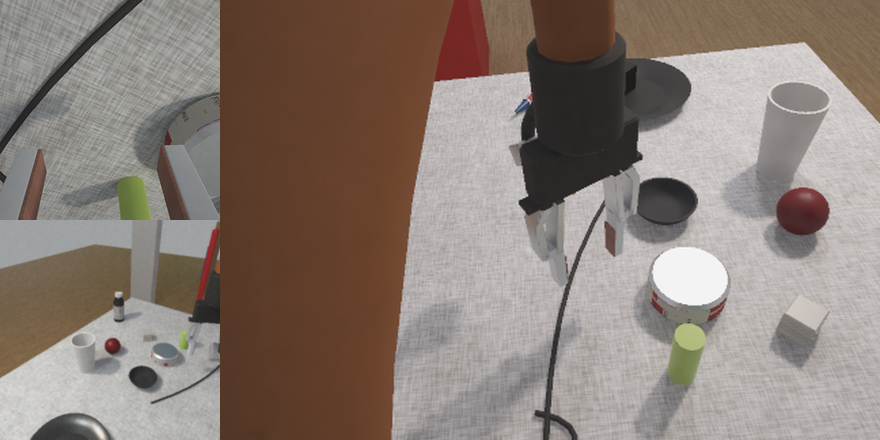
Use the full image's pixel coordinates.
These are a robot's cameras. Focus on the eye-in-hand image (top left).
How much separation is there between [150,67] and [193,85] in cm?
3.6

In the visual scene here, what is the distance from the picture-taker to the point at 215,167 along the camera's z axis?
0.573ft

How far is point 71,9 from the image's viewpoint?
13.7 cm

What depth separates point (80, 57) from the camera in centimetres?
15.0

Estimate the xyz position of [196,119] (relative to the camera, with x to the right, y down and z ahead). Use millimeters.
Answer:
(61, 7, 166)

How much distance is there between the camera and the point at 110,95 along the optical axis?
17.4 cm

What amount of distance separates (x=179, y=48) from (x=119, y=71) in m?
0.042

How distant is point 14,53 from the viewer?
151mm

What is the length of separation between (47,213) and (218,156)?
195mm

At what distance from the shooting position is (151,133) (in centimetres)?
19.9

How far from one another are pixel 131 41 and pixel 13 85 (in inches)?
3.46

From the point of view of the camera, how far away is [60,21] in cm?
14.1

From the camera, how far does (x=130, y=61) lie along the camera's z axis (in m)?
0.159

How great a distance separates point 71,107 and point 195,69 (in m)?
0.094

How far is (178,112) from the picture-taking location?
188mm

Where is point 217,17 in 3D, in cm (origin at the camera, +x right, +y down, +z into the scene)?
(6.6, -5.7, 14.6)

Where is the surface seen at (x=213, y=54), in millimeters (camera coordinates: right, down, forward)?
(70, -37, 160)
